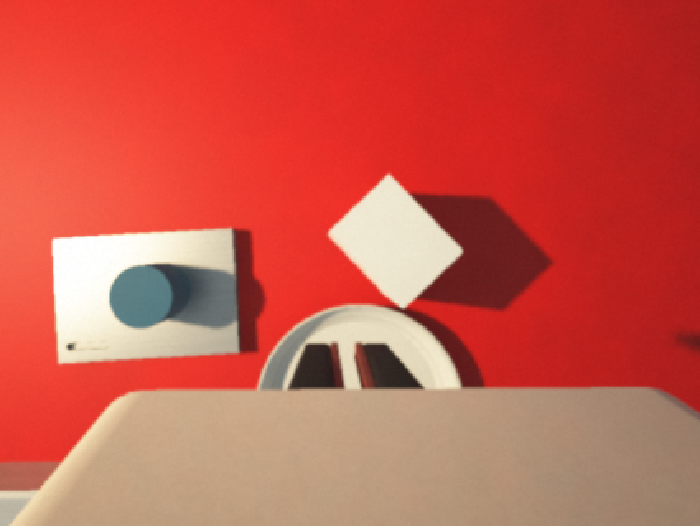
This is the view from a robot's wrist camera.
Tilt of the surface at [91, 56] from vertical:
90°
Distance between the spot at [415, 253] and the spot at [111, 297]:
175mm
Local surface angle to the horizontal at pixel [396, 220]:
0°
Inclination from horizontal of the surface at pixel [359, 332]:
0°
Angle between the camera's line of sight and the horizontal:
86°
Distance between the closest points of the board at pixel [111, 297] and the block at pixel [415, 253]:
63mm
